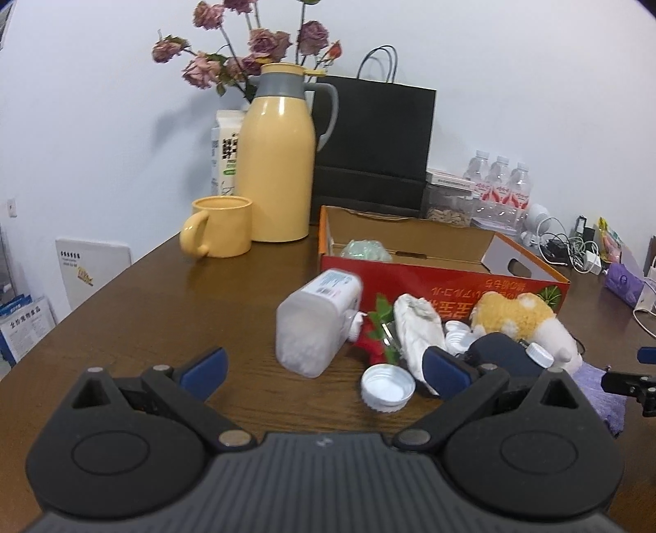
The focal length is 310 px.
Ranking the surface at <400, 494> and the surface at <352, 51> by distance from the camera, which comes out farther?
surface at <352, 51>

Which lies at the greater depth: the surface at <193, 371> or the surface at <145, 42>?
surface at <145, 42>

How far away does the surface at <341, 402> sit from the point where this was shot in inches? Leave out the unit.
8.6

How far back from the lens is the surface at <462, 149> in inches? Leave out the unit.
26.5

From where this photo was taken, how far away is the surface at <162, 66> in inches? Leave out the unit.
24.3

